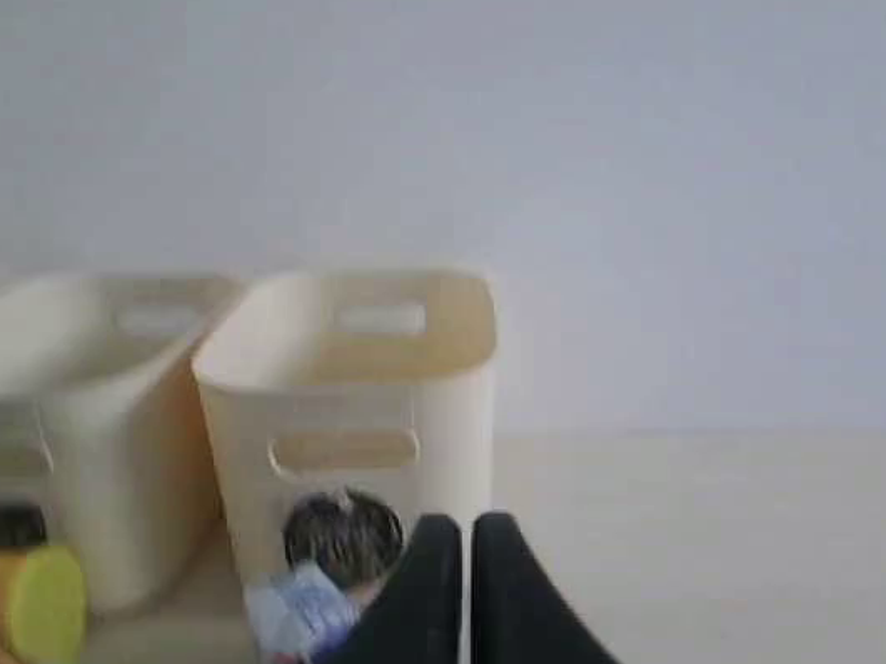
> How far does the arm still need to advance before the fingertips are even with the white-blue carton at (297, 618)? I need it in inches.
About 9.2 inches.
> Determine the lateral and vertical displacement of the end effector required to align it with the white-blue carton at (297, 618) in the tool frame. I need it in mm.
Left: 86 millimetres, then down: 193 millimetres.
